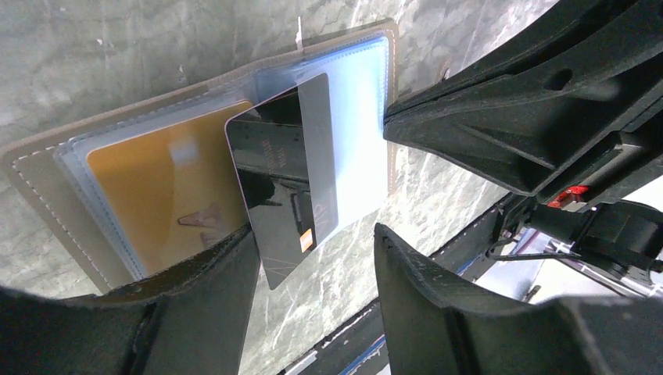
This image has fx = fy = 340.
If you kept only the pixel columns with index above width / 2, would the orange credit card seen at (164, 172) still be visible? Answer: no
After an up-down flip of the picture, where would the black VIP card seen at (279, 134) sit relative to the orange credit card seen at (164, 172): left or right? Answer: right
